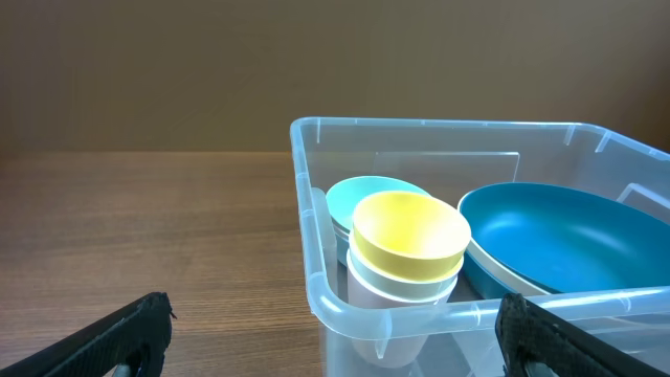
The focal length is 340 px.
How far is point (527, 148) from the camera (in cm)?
42.4
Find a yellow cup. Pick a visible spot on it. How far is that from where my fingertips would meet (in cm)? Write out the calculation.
Where the fingertips would meet: at (332, 309), depth: about 9.5 cm
Yellow cup: at (410, 230), depth: about 23.3 cm
Forward = object depth - fingertip depth = 23.3 - 9.5 = 13.8 cm
Right of the fingertips: about 5.2 cm
Down from the fingertips: about -0.5 cm
Total distance = sqrt(forward^2 + right^2 + down^2) = sqrt(13.8^2 + 5.2^2 + (-0.5)^2) = 14.8 cm
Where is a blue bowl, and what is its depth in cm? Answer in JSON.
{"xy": [580, 244], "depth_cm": 36.0}
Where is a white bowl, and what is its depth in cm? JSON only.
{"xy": [408, 289], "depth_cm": 20.1}
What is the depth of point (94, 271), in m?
0.334
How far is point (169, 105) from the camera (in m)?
0.547
